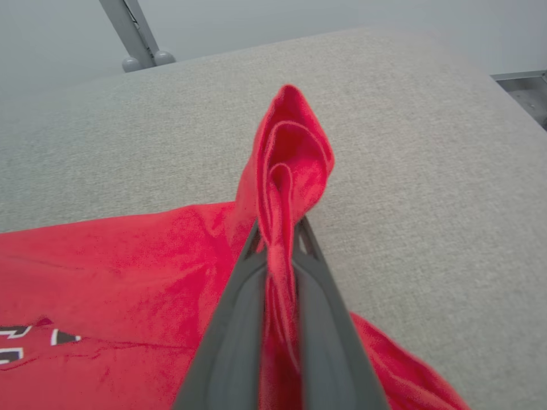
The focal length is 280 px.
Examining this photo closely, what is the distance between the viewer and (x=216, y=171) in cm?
21.8

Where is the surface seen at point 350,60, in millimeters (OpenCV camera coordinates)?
(81, -153, 288)

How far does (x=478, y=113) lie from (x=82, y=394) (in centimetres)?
33.3

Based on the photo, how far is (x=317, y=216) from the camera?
188 millimetres

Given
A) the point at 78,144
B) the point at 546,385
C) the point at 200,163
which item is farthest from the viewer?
the point at 78,144

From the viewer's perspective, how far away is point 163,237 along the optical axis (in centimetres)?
17.8

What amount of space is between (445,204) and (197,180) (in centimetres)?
17.8

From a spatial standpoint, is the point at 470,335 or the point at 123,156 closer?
the point at 470,335

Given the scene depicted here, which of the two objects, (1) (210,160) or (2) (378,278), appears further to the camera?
(1) (210,160)

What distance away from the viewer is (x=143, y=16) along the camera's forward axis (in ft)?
1.714

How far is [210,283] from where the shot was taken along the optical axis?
155 mm

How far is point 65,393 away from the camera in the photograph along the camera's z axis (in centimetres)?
13.4

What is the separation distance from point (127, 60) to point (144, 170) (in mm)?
488

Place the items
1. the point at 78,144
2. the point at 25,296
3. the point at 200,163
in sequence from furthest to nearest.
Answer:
the point at 78,144
the point at 200,163
the point at 25,296

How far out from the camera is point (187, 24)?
0.542 meters

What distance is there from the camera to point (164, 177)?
0.720 ft

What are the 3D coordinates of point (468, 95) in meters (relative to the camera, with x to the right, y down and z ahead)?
(0.177, -0.100, 0.241)

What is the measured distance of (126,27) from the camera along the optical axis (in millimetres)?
535

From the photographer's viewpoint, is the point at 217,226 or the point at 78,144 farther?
the point at 78,144

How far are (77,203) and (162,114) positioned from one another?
0.356 feet

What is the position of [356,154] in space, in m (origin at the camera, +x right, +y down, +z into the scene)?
(0.064, -0.039, 0.213)

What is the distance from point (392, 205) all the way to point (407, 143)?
6.1cm

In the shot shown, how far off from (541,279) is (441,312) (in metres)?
0.066
